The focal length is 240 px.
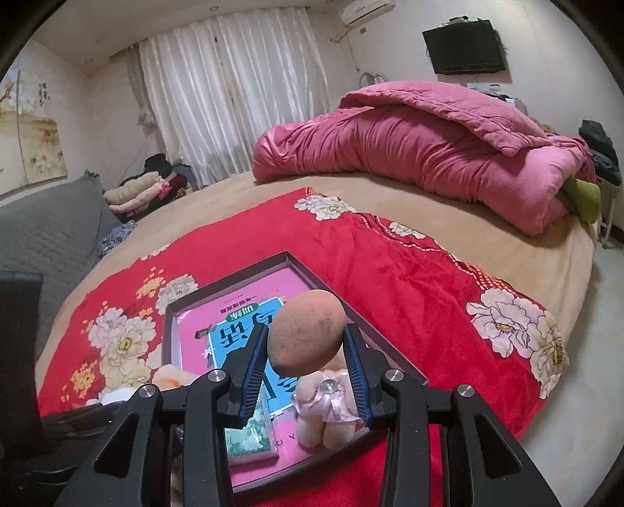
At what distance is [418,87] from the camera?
0.460 metres

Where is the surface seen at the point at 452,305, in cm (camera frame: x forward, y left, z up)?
(23.5, -16.3, -4.4)

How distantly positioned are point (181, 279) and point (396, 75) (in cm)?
302.2

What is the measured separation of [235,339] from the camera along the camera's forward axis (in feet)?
0.954

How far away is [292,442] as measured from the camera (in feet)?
0.547

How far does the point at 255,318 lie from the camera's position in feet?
1.047

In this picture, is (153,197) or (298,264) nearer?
(298,264)

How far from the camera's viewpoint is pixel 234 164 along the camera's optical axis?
8.433 ft

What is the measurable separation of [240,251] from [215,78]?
9.008 feet

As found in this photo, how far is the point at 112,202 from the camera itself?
1.391 m

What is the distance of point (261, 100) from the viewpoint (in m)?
2.326

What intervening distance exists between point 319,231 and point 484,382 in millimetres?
406

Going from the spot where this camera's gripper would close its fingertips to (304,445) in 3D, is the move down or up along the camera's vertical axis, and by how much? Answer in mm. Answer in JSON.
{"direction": "down", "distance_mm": 108}

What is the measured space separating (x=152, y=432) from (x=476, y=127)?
0.565 metres

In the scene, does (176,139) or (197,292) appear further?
(176,139)

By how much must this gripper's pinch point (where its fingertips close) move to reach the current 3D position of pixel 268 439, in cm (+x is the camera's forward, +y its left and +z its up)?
(2.1, 3.1, -9.7)

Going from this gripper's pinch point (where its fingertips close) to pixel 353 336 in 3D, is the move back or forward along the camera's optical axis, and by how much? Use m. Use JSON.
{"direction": "back", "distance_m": 0.022}

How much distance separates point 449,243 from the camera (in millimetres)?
351

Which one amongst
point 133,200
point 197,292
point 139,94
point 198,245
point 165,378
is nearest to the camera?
point 165,378

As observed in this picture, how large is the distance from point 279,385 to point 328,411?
7.7 cm

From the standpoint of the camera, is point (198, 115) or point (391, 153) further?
point (198, 115)

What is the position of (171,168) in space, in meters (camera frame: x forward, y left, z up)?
(2.100, 1.452, 1.040)

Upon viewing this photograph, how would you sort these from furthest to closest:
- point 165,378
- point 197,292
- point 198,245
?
point 198,245 > point 197,292 > point 165,378

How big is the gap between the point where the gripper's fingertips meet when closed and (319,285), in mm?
188

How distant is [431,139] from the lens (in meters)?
0.461

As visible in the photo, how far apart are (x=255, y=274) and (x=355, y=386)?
1.066 feet

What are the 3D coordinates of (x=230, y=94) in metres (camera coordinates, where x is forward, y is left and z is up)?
(2.166, 0.899, 2.001)
